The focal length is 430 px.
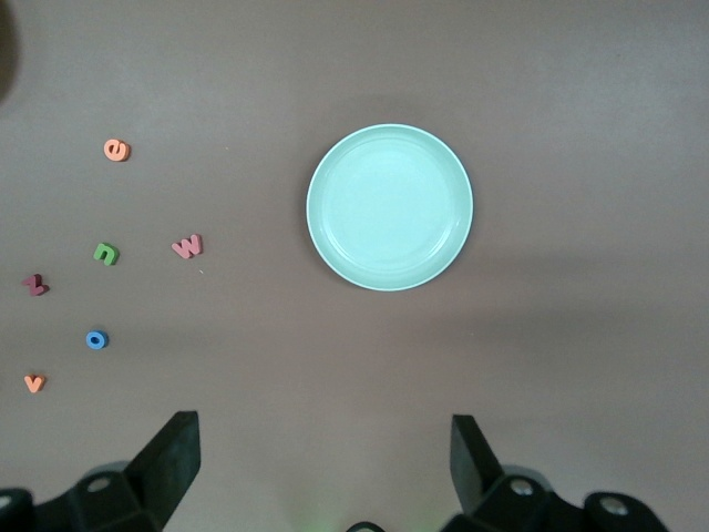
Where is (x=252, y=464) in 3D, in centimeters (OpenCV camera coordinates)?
(-15.3, 28.6, 61.8)

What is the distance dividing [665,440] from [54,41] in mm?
942

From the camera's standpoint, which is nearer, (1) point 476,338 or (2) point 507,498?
(2) point 507,498

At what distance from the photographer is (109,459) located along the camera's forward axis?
2.025ft

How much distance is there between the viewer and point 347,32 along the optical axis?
488mm

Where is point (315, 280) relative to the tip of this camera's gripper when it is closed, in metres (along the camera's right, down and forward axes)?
(-0.044, -0.043, 0.392)

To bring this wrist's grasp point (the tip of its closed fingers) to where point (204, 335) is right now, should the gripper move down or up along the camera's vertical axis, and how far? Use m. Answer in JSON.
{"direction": "down", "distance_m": 0.031}

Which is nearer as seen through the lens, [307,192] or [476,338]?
[307,192]

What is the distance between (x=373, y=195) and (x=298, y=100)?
5.63 inches

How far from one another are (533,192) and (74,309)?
613mm

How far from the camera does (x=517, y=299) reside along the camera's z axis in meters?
0.56

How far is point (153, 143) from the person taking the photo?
515 mm

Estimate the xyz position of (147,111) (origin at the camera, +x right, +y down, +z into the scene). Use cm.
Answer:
(-24.9, -18.6, 50.6)

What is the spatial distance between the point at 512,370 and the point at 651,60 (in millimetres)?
414

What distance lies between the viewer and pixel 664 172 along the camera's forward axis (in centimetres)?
52.4

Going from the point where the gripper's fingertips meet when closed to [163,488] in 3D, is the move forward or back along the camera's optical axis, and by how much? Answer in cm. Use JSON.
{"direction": "back", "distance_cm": 4.2}

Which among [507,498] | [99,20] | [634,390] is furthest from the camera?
[634,390]

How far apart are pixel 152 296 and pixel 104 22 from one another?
0.33 meters

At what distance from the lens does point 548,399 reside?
592 mm

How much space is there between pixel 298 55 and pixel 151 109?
186mm

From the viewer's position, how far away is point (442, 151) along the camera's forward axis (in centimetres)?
50.0

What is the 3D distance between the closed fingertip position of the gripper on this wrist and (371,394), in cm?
44.4

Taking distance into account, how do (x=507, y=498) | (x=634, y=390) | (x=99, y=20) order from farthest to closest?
(x=634, y=390), (x=99, y=20), (x=507, y=498)

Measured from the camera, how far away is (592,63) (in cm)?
49.5

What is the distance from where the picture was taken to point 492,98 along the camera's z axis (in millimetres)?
504

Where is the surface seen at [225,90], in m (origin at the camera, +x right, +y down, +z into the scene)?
(-0.155, -0.209, 0.502)
